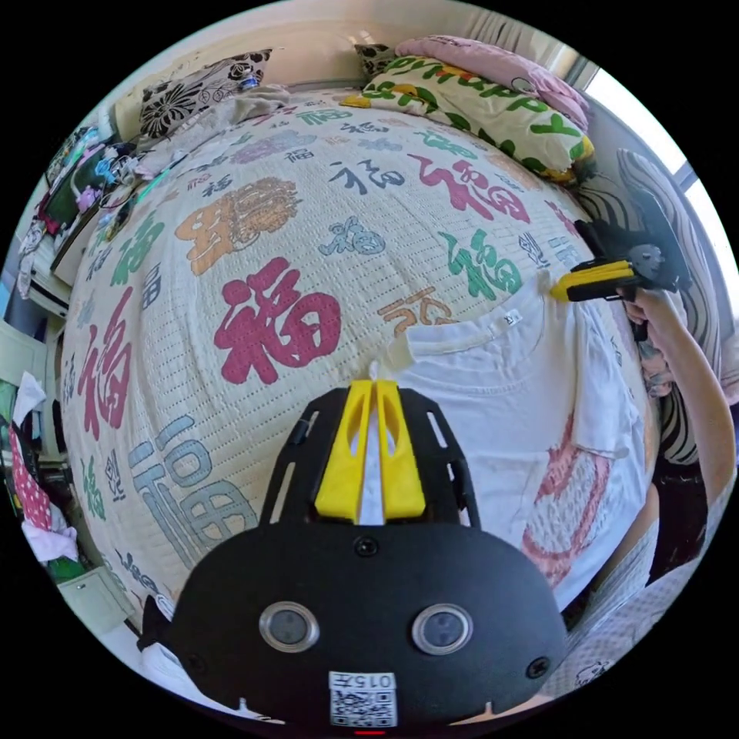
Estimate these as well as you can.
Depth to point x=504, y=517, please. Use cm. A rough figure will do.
15 cm.
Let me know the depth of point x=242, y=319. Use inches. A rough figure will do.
6 in.
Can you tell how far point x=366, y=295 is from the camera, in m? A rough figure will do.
0.18 m.
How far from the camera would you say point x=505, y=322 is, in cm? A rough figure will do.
18 cm.
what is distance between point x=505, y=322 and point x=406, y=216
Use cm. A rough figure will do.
16 cm.
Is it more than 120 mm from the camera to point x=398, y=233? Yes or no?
Yes.
